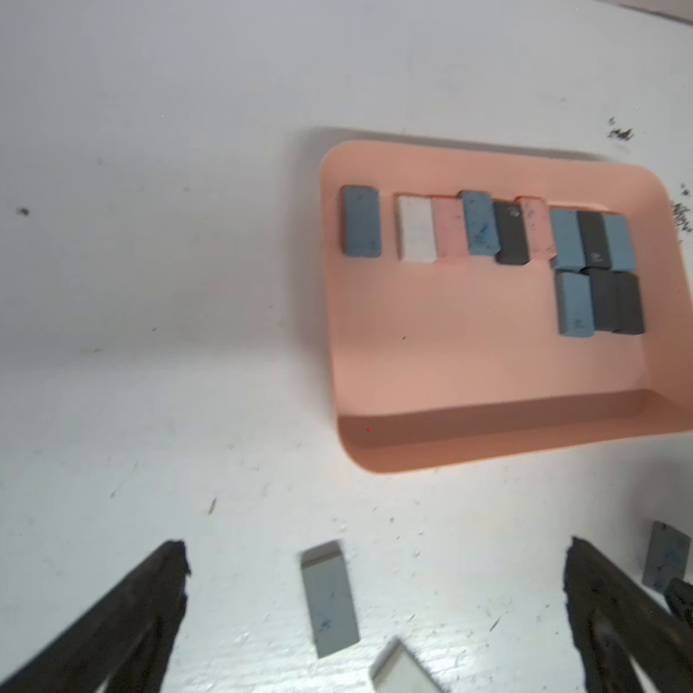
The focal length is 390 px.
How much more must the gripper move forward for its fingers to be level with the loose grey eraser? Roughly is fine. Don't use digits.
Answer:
seventy millimetres
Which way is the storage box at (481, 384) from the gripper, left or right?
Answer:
right
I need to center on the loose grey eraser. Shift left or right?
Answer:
left
